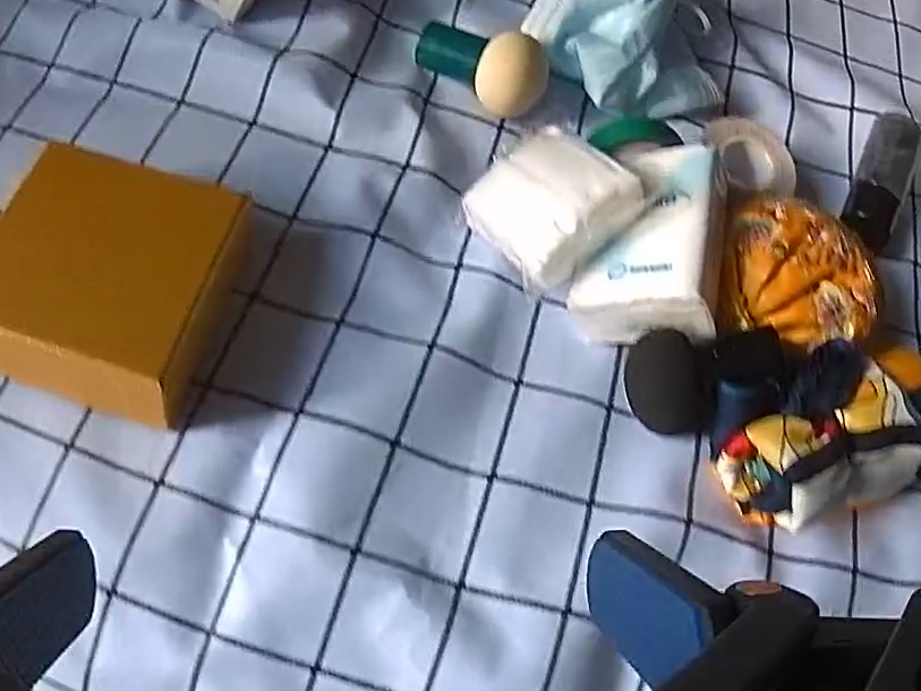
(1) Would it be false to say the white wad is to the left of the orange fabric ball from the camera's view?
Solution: no
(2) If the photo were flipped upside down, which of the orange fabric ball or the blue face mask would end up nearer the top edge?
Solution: the orange fabric ball
